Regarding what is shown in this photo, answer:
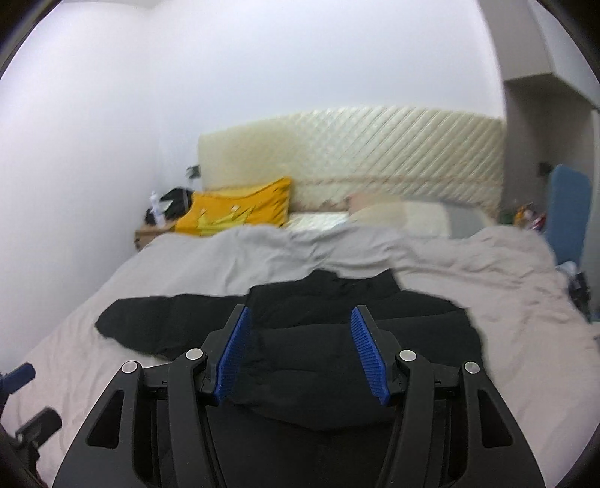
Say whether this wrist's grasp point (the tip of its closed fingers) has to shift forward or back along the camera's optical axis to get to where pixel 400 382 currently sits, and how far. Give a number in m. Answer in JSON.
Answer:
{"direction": "back", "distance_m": 0.063}

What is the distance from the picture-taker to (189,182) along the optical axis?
148.7cm

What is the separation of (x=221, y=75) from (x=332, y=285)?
1.372 m

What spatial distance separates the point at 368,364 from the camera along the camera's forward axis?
0.086m

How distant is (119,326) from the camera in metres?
0.460

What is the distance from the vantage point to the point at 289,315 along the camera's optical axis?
0.485m

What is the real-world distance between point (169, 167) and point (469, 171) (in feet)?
6.329

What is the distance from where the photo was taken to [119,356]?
0.407m

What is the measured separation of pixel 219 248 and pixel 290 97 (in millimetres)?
890

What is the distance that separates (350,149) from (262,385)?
3.443 ft

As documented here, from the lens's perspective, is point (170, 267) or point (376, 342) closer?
point (376, 342)

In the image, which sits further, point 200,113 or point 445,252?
point 200,113

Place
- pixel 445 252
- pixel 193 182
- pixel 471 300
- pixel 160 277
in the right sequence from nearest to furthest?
1. pixel 471 300
2. pixel 445 252
3. pixel 160 277
4. pixel 193 182

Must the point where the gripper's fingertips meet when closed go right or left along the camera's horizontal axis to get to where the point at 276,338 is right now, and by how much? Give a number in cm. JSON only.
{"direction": "left", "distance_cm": 3.8}

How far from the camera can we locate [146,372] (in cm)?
6.6

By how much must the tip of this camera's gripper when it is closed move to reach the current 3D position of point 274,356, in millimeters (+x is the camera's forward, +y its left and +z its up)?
(224, 39, -139)

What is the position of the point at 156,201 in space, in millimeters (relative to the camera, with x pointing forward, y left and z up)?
(1159, 834, 290)

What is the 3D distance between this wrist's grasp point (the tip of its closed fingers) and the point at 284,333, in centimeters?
27.4

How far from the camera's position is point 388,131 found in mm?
926

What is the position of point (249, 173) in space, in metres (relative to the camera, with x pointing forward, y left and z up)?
(1.225, 0.270, 0.433)

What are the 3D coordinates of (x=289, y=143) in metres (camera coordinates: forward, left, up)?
(1.098, 0.042, 0.547)

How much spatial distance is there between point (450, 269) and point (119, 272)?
4.125ft

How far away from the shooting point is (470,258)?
1.806ft

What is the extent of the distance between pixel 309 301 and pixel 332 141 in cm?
84.3

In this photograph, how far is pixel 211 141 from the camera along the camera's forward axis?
1215 millimetres

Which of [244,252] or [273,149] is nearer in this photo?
[244,252]

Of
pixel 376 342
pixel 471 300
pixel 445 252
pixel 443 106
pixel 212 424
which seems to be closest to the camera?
pixel 376 342
